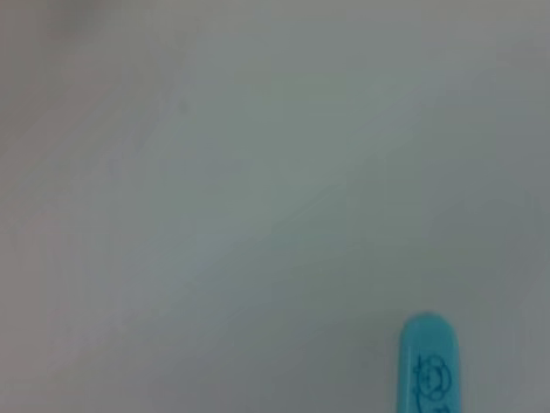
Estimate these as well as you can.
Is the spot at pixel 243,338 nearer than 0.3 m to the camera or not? yes
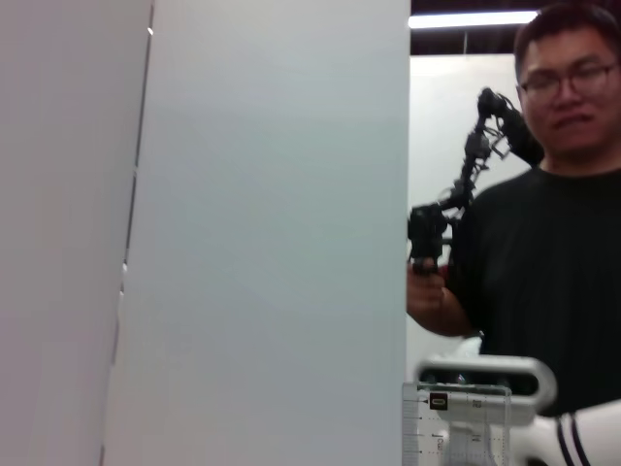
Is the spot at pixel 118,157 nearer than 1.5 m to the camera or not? yes
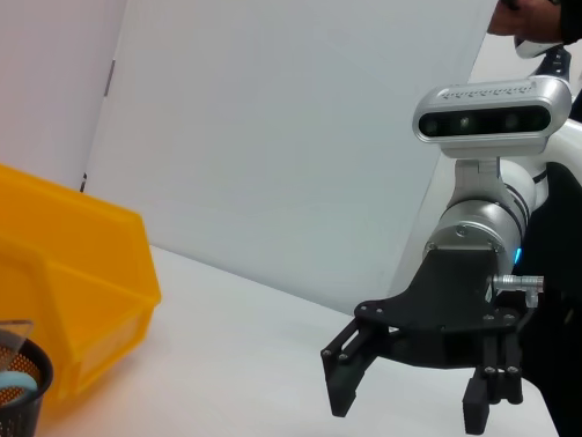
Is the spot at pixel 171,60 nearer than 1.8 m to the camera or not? yes
